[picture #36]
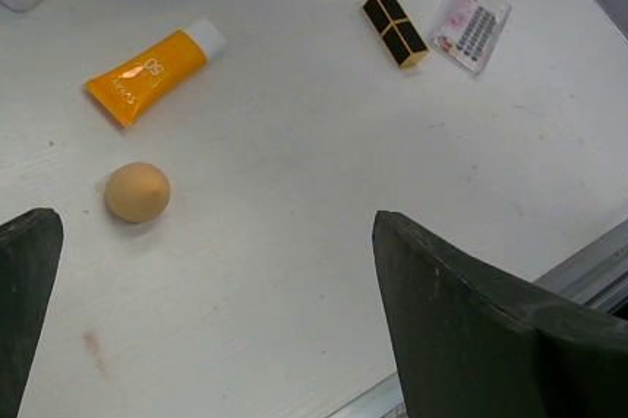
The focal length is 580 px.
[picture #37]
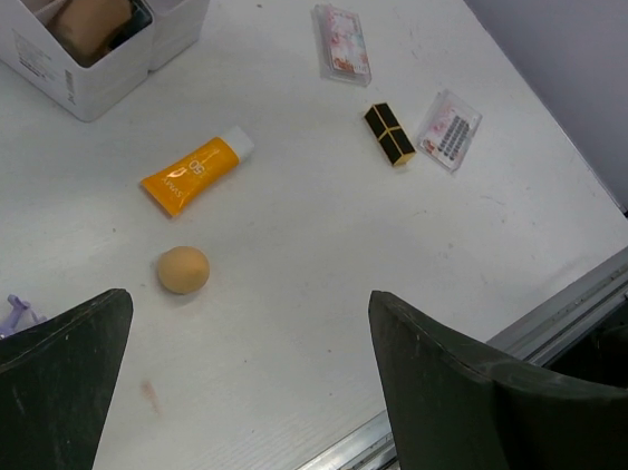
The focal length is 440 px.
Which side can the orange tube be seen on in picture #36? left
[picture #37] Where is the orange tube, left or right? left
